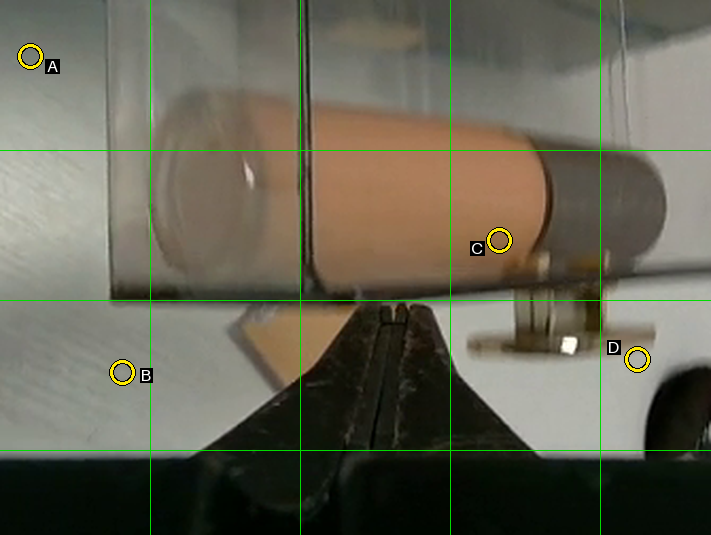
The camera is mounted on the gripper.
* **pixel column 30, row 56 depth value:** 11.8 in.
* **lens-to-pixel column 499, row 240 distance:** 6.1 in.
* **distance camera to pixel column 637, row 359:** 20.0 in.
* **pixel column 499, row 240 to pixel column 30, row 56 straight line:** 8.5 in.
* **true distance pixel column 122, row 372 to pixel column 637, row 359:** 12.8 in.
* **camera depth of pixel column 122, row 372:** 12.3 in.
